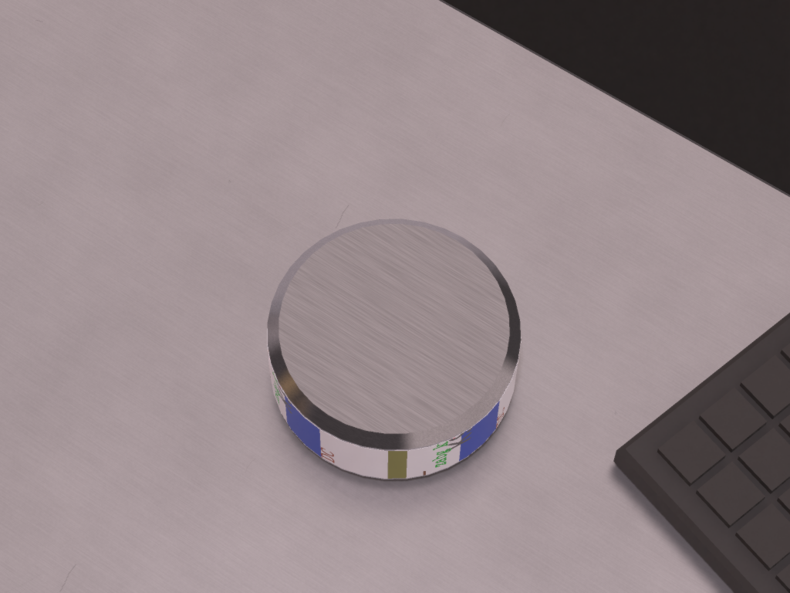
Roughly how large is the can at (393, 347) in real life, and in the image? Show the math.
True size ≈ 8.8 cm
Opposite edges: (393, 219), (393, 479)
Size in the image = 479 - 219 = 260 px
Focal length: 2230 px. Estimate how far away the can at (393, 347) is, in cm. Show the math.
Depth = focal length · true size / size in the image = 2230 · 8.8 / 260 = 75.5 cm
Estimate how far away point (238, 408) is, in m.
0.766
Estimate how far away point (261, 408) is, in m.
0.766
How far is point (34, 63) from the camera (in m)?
0.825
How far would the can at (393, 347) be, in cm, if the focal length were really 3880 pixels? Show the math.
Depth = focal length · true size / size in the image = 3880 · 8.8 / 260 = 131.3 cm
